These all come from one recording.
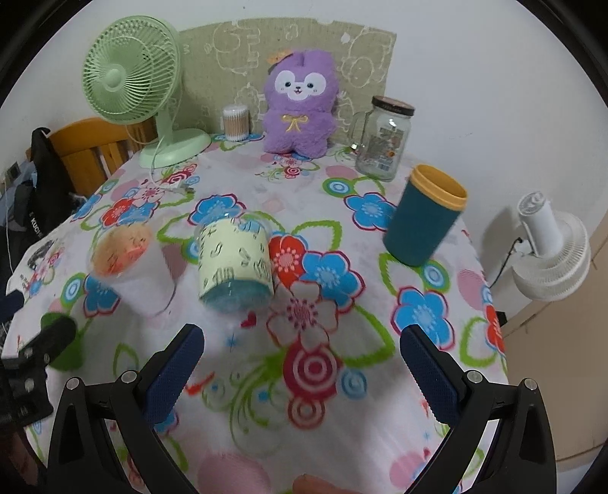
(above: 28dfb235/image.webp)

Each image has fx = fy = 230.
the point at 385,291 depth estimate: 235 millimeters
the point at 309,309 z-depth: 218 millimeters
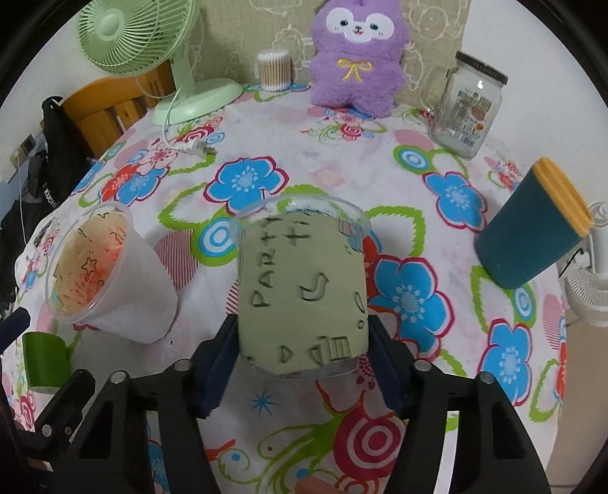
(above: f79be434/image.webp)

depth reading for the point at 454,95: 186 millimeters
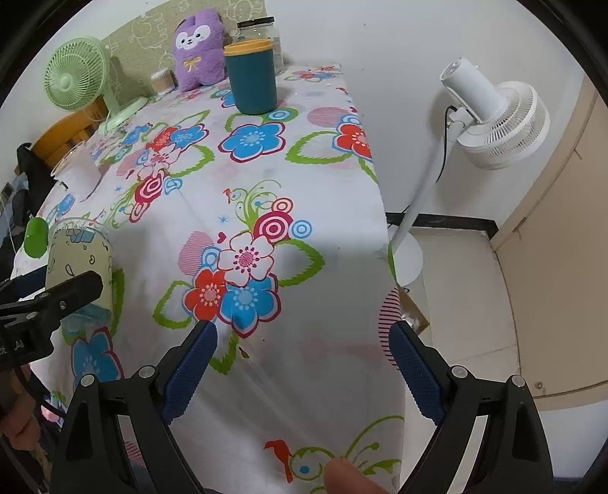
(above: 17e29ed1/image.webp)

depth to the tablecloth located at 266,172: 207 millimeters
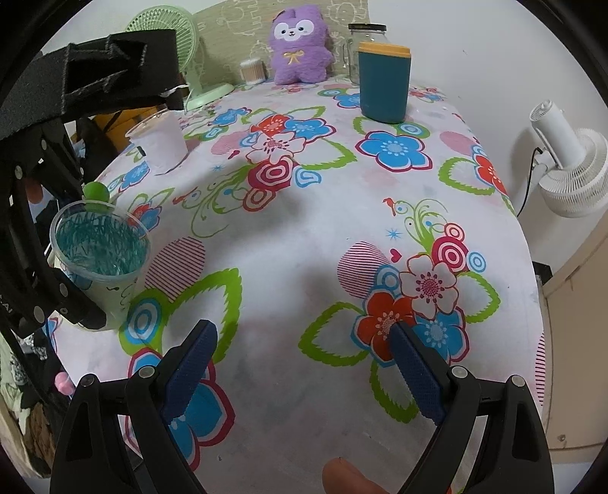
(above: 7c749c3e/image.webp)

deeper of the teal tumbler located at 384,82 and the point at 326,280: the teal tumbler located at 384,82
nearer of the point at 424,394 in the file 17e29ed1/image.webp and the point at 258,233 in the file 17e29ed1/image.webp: the point at 424,394 in the file 17e29ed1/image.webp
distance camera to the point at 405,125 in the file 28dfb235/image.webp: 301 millimeters
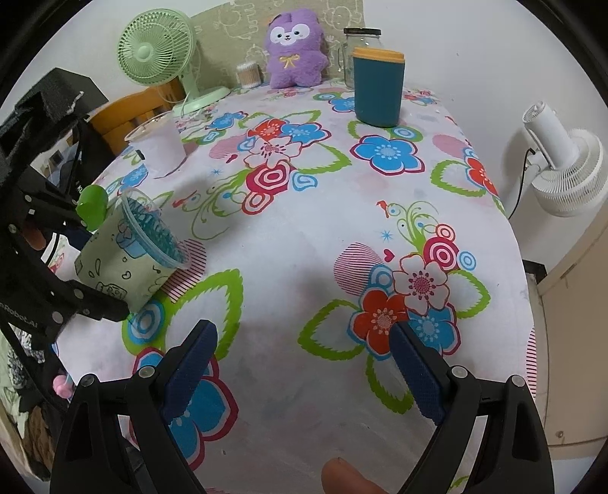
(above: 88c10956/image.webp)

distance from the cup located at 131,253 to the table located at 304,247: 117 millimeters
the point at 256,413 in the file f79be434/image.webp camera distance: 115 millimeters
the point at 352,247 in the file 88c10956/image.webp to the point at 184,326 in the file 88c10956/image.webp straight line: 127 millimeters
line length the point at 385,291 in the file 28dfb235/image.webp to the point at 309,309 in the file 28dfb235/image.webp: 83 millimeters
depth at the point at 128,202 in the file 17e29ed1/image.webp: 211 millimeters
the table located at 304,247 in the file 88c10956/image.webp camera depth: 164 millimeters
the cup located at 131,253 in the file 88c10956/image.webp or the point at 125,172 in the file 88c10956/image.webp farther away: the point at 125,172 in the file 88c10956/image.webp
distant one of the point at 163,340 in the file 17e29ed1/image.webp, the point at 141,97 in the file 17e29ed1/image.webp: the point at 141,97 in the file 17e29ed1/image.webp
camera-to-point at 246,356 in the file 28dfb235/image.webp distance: 184 millimeters
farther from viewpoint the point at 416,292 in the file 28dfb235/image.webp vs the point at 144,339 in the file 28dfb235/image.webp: the point at 416,292 in the file 28dfb235/image.webp
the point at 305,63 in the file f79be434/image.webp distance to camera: 307 millimeters
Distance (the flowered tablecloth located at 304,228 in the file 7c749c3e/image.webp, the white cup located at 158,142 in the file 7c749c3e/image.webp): 225 millimeters
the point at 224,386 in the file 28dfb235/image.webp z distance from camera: 165 millimeters
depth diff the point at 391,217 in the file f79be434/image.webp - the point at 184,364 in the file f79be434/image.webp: 113 millimeters
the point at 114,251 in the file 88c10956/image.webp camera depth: 110 millimeters
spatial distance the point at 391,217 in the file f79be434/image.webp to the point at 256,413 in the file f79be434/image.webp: 177 millimeters
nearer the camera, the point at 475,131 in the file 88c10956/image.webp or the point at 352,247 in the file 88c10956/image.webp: the point at 352,247 in the file 88c10956/image.webp
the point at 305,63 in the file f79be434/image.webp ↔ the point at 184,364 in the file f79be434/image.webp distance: 455 millimeters
